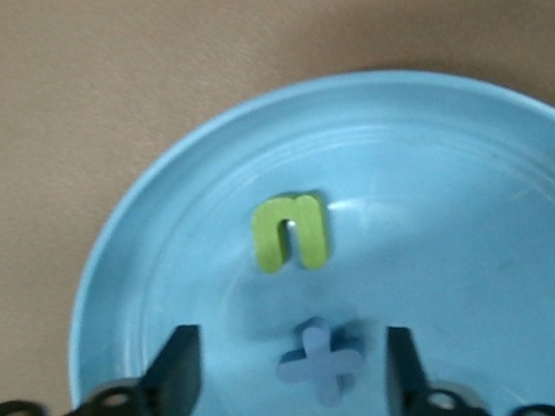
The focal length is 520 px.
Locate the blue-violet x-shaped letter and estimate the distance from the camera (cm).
[320, 360], 18 centimetres
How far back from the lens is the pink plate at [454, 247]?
I can't tell, because I don't see any pink plate.
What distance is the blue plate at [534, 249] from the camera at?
I'd estimate 16 centimetres.
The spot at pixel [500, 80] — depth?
Depth: 15 centimetres.
